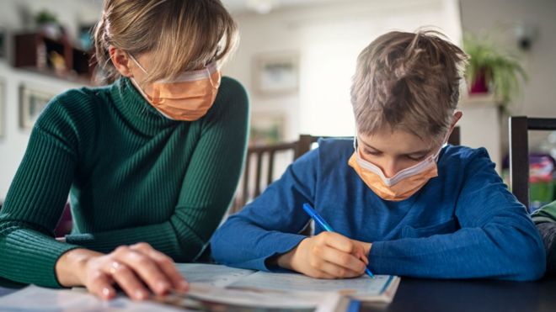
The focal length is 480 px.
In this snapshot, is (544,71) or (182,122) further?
(544,71)

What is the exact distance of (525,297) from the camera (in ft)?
2.01

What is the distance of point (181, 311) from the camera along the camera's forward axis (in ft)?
1.50

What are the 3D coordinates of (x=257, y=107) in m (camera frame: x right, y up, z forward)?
(-0.23, 0.55, 5.38)

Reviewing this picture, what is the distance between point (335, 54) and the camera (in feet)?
16.8

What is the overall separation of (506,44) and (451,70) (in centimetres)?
279

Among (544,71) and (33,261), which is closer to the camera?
(33,261)

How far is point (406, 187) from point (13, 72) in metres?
4.04

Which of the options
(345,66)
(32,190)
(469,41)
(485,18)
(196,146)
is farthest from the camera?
(345,66)

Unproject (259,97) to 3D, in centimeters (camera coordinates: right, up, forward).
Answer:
(-21, 65, 538)

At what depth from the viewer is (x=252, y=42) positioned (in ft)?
18.0

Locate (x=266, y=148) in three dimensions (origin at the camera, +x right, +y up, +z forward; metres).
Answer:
(-0.04, 0.02, 1.56)

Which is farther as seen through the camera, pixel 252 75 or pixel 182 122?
pixel 252 75

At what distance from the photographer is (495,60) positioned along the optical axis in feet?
8.38

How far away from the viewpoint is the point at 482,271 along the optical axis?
71cm

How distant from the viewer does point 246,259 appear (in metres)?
0.79

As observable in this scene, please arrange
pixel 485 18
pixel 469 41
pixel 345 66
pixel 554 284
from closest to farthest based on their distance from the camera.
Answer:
pixel 554 284, pixel 469 41, pixel 485 18, pixel 345 66

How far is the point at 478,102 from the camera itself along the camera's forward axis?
2566 millimetres

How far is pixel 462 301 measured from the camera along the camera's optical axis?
0.59 m

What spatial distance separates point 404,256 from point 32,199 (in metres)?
0.62

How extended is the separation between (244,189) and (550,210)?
1.04 m

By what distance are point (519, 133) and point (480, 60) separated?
5.73ft

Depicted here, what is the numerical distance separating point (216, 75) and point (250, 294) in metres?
0.57
